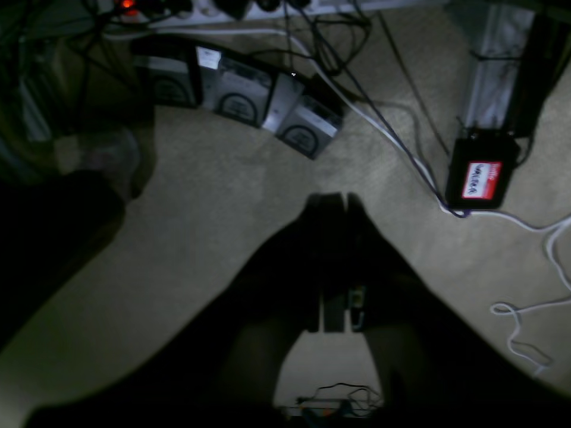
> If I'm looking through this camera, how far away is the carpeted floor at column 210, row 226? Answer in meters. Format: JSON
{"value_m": 0.848}
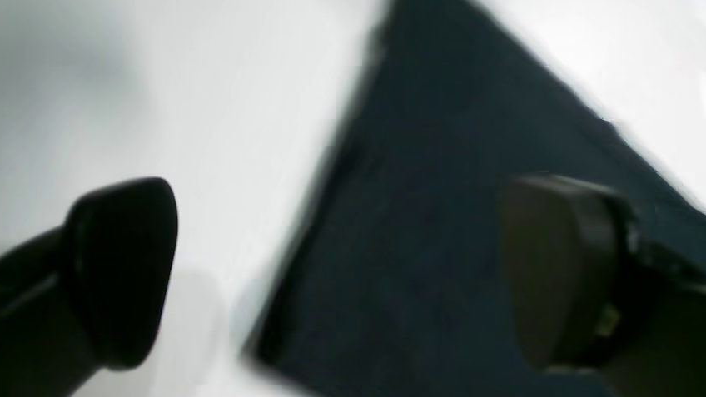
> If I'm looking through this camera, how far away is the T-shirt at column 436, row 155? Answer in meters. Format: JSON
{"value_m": 0.270}
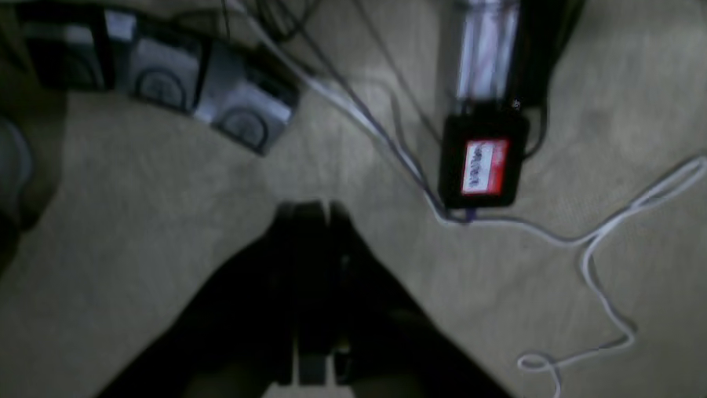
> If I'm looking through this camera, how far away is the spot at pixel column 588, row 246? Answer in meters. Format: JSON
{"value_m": 0.746}
